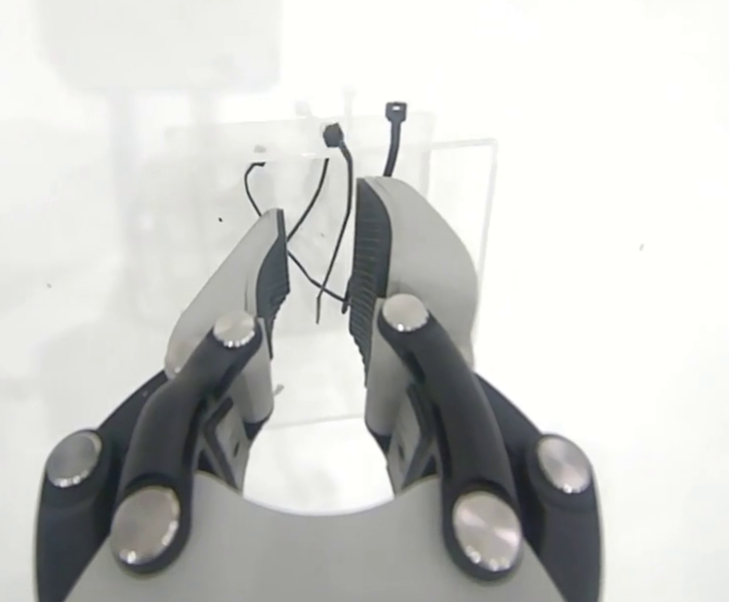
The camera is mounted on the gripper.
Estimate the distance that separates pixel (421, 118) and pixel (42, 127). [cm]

Roughly 12.5 centimetres

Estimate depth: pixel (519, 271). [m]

Roughly 0.192 metres

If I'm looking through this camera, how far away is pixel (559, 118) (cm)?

Roughly 15.9 centimetres

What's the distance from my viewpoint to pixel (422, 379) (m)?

Roughly 0.082 metres

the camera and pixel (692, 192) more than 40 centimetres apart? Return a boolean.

False

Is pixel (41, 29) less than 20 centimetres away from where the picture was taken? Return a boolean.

True

